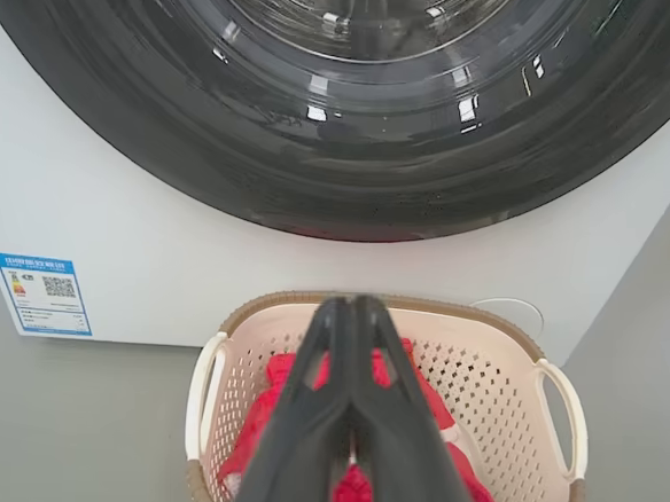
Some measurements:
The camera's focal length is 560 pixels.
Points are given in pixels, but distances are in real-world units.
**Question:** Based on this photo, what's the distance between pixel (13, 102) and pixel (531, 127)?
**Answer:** Roughly 38.1 centimeters.

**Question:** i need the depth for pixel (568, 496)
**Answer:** Roughly 42.4 centimeters.

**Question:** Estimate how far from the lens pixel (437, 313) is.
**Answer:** Roughly 53.5 centimeters.

